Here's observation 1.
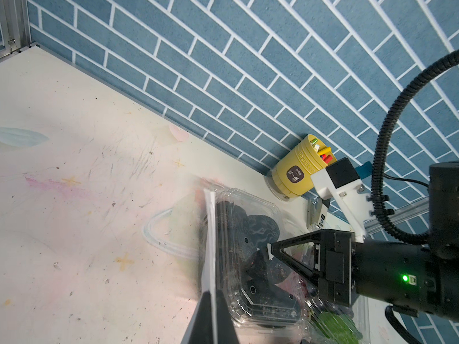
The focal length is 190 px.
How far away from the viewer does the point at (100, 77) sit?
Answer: roughly 41.6 centimetres
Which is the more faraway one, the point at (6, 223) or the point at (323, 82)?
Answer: the point at (323, 82)
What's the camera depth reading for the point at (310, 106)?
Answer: roughly 50.0 centimetres
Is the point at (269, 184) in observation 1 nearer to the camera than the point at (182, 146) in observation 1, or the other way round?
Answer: the point at (182, 146) in observation 1
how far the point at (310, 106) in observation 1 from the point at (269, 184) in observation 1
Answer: roughly 22.1 centimetres
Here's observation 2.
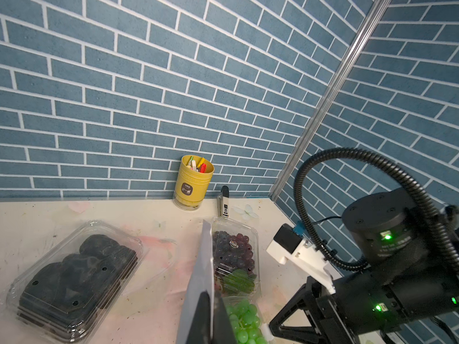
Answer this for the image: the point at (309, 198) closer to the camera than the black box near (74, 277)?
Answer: nope
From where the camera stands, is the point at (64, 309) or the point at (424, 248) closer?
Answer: the point at (424, 248)
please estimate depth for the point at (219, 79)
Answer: roughly 60.3 centimetres
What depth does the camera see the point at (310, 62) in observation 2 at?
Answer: roughly 75.4 centimetres
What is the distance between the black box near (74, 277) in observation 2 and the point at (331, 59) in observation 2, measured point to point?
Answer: roughly 98.7 centimetres
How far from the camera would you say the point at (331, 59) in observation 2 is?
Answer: roughly 79.4 centimetres
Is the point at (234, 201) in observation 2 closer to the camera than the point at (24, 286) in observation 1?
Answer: nope
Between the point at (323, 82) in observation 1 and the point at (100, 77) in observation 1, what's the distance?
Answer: roughly 49.7 centimetres
